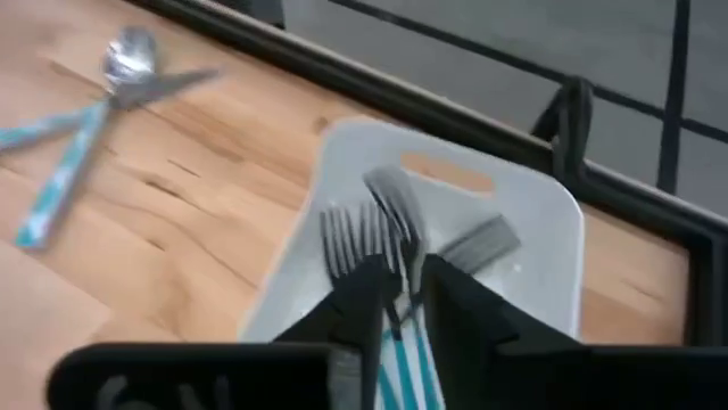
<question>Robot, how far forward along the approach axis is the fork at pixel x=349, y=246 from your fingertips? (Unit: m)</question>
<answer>Around 0.111m to go.</answer>
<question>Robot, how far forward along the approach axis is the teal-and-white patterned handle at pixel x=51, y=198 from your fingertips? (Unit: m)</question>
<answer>Around 0.132m to go.</answer>
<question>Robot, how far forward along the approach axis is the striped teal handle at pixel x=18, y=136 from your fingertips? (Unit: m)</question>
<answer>Around 0.170m to go.</answer>
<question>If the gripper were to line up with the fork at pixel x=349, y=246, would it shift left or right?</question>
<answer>Going by the photo, left.</answer>
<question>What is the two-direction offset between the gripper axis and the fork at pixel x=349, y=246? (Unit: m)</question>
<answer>It's 0.023m to the left and 0.049m down in the gripper's frame.</answer>
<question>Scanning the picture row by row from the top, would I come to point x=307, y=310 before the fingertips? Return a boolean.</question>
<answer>False.</answer>
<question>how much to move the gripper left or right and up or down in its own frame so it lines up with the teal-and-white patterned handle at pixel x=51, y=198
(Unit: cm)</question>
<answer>It's 22.2cm to the left and 2.5cm down.</answer>
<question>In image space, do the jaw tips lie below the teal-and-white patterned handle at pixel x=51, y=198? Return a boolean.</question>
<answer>True.</answer>
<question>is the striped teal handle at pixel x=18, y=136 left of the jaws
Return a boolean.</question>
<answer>True</answer>
